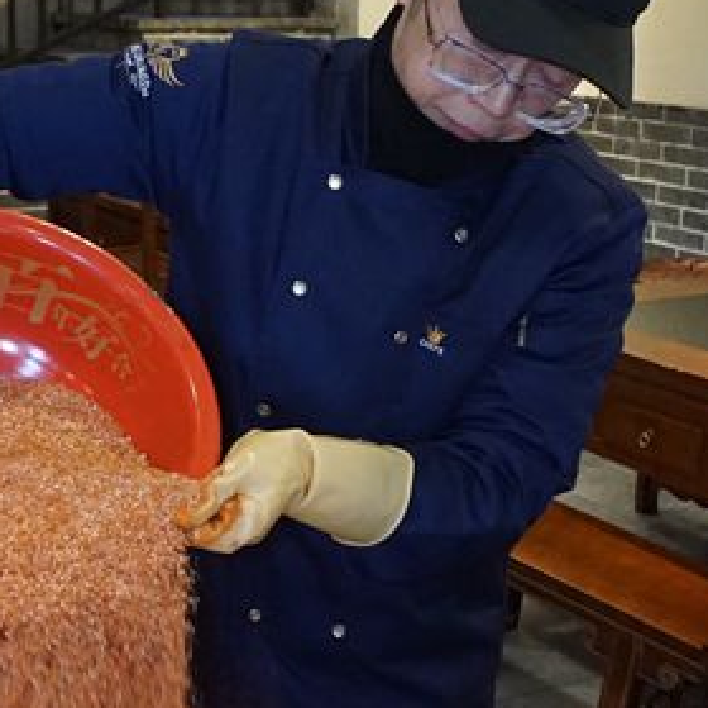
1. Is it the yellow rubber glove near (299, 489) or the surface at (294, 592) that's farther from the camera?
I think the surface at (294, 592).
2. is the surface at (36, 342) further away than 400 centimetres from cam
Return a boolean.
false
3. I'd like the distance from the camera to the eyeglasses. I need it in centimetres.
Close to 210 centimetres.
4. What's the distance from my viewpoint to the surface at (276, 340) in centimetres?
Somewhere near 229 centimetres.
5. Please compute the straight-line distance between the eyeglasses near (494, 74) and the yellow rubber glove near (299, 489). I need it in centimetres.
Just about 42 centimetres.
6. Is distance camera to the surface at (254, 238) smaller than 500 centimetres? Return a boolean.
true
